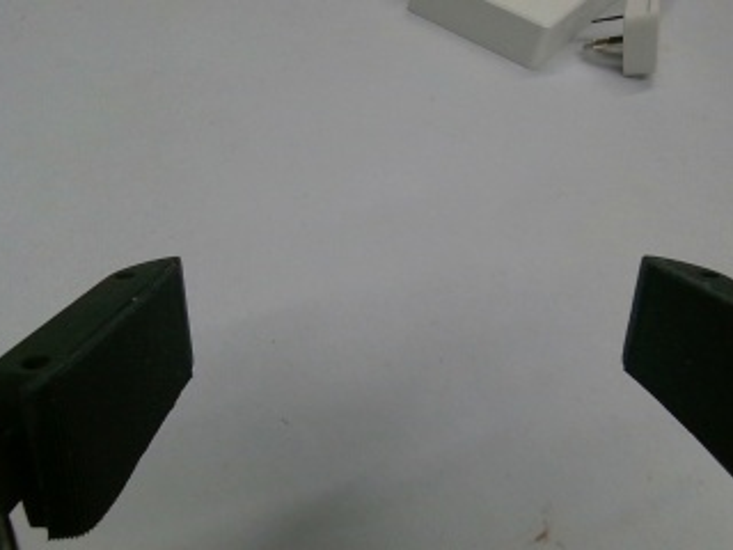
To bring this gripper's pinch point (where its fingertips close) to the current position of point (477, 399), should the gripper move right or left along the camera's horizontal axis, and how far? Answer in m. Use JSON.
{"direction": "right", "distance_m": 0.024}

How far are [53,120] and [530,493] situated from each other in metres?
0.23

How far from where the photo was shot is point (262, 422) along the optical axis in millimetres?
149

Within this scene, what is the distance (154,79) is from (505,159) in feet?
0.55

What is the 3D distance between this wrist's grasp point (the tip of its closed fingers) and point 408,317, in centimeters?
6.1

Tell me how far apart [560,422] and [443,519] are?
0.05m

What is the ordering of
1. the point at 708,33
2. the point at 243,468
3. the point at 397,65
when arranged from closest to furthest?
the point at 243,468 → the point at 397,65 → the point at 708,33

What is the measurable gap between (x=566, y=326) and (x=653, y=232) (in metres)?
0.07

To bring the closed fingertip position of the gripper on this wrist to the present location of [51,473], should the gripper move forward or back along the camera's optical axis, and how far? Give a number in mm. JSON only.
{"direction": "back", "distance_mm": 50}

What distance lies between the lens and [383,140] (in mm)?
224

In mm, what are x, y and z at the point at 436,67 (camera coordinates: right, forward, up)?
(37, 260, 109)

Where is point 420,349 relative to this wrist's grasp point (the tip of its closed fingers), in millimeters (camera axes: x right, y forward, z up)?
(6, 53, -17)

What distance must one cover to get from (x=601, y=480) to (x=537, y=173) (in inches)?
5.11

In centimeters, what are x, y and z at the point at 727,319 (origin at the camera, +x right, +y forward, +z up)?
(5.6, 7.6, -0.7)

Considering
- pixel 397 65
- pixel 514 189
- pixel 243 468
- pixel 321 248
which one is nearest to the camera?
pixel 243 468

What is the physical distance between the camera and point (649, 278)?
3.59 inches

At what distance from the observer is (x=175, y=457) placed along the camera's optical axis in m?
0.14

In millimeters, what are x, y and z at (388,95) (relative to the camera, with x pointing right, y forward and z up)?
(11, 243, 88)

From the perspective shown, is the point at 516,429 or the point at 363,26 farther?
the point at 363,26

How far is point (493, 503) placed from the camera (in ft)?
0.46

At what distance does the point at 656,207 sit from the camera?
0.21 m

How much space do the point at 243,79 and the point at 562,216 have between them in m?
0.16

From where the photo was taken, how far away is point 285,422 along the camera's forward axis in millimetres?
149

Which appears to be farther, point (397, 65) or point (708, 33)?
point (708, 33)

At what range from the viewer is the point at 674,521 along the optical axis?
5.57 inches

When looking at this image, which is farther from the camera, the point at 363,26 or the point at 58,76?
the point at 363,26

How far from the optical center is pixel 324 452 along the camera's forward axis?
145mm
